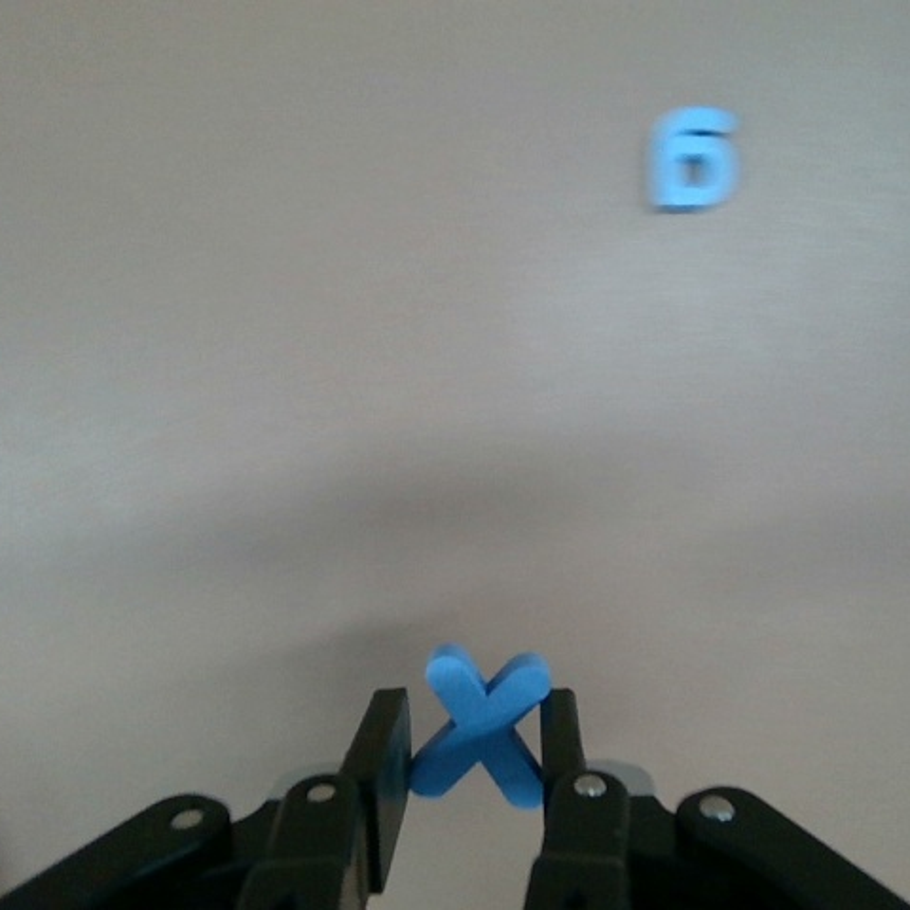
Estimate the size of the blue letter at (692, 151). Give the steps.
Actual span ≈ 3.3 cm
Endpoints: (692, 109), (692, 209)
Span in pixels = 209 - 109 = 100 px
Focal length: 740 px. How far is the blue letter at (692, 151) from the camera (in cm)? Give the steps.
Depth = focal length * actual span / span in pixels = 740 * 3.3 / 100 = 24.4 cm
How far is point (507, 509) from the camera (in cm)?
26.3
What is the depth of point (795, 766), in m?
0.27
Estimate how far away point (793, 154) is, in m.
0.24
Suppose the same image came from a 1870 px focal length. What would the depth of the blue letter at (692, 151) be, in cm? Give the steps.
Depth = focal length * actual span / span in pixels = 1870 * 3.3 / 100 = 61.7 cm
